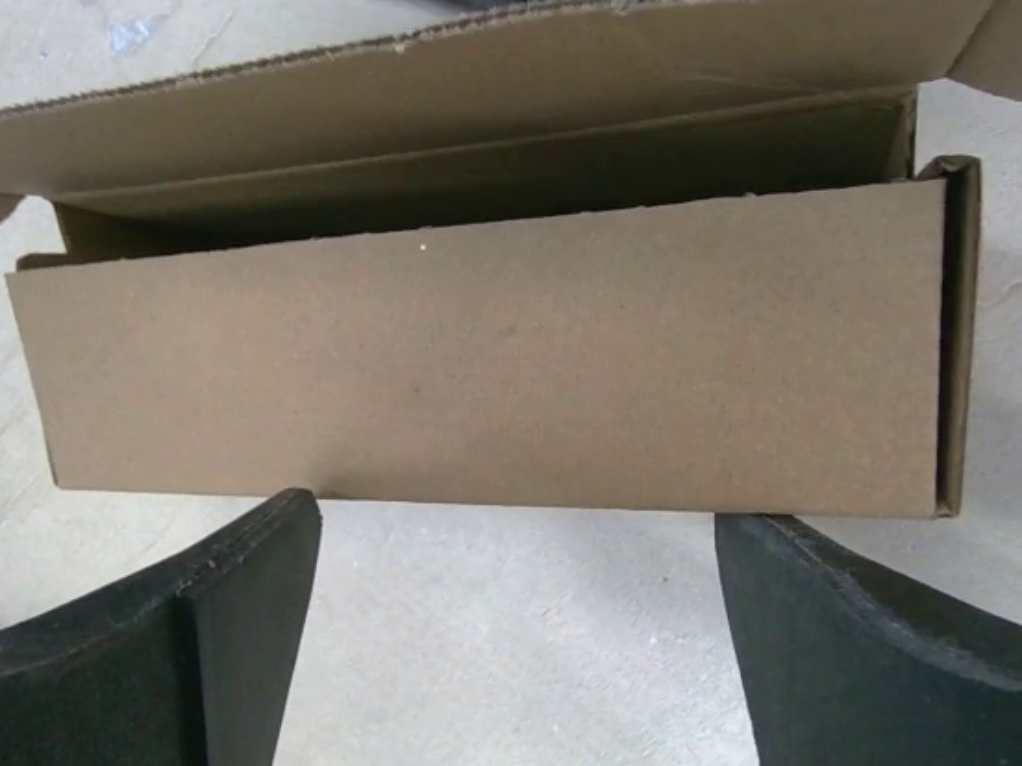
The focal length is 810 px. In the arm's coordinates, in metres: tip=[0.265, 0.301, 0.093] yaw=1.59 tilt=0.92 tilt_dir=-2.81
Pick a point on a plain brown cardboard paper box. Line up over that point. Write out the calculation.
Plain brown cardboard paper box: pixel (548, 261)
Going straight down, the gripper lands at: (513, 504)
Gap right in the image ≈ 0.014 m
Gap up in the image ≈ 0.041 m
Image right, in the arm's axes = (cos(yaw), sin(yaw)) = (cos(1.59), sin(1.59)) = (-0.019, 1.000)
Image up, in the arm's axes = (-sin(yaw), cos(yaw)) = (-1.000, -0.019)
Move = gap right * image right + gap up * image up = 0.014 * (-0.019, 1.000) + 0.041 * (-1.000, -0.019) = (-0.041, 0.013) m
Target = tip + move = (0.265, 0.301) + (-0.041, 0.013) = (0.224, 0.314) m
Distance to move = sqrt((-0.041)^2 + 0.013^2) = 0.043 m
Lined up to begin with (within 0.02 m)? 0.043 >= 0.02, so no
